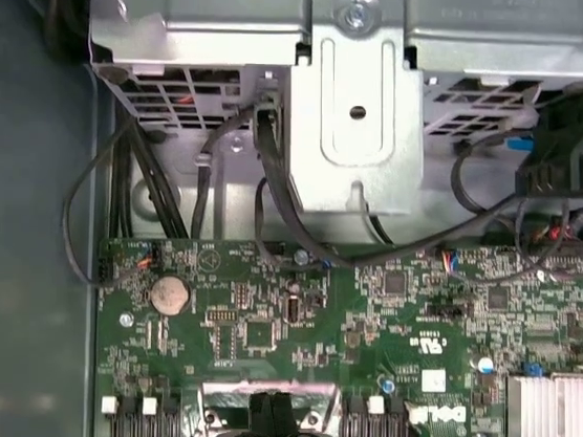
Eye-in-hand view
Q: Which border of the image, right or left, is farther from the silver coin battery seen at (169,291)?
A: right
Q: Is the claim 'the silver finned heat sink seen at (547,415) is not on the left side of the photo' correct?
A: yes
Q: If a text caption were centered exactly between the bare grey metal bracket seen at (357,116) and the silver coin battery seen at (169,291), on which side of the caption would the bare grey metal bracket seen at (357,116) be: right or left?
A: right
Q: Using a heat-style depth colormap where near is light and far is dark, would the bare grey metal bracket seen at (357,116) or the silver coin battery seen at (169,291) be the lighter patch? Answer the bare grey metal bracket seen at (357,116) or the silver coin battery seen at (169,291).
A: the bare grey metal bracket
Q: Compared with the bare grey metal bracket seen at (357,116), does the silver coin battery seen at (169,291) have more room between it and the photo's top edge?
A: yes
